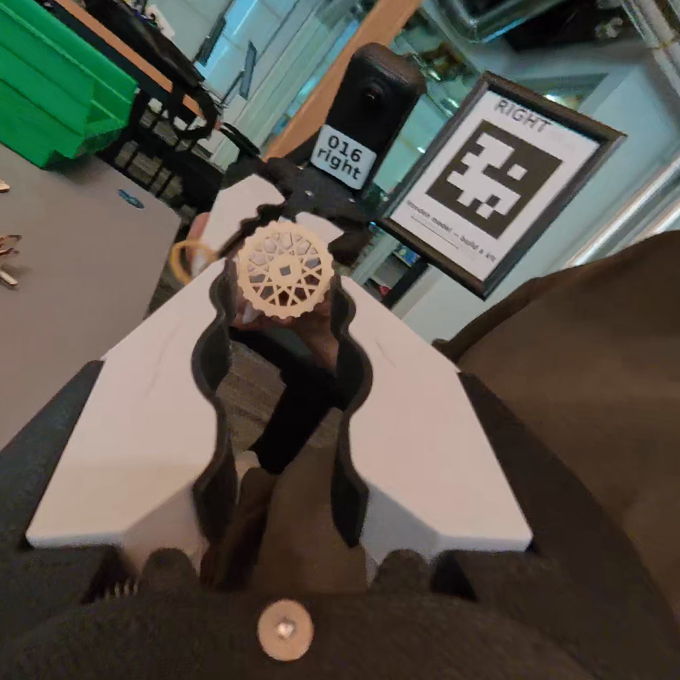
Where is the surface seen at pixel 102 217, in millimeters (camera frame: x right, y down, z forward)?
(-230, -118, 415)

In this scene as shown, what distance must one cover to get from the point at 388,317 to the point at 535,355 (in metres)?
0.20

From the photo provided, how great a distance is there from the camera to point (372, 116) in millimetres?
269

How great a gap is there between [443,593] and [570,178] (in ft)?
2.61

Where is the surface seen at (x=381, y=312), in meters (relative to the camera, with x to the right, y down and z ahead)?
(0.009, -0.007, 0.112)

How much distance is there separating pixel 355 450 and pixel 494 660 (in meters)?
0.03

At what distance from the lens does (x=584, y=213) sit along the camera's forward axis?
300.1cm

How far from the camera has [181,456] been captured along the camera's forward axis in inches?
2.87

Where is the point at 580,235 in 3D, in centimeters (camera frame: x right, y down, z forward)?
(150.0, -67.0, 305.1)

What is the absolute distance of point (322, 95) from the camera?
259.1cm

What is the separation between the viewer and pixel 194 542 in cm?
7.0

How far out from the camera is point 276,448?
1.593 ft

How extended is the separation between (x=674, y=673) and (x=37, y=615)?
0.238 feet

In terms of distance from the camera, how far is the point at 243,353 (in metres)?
2.25

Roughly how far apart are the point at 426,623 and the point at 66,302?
294 mm

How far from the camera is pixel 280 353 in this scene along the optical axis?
1.374 feet

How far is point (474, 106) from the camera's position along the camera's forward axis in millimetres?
791
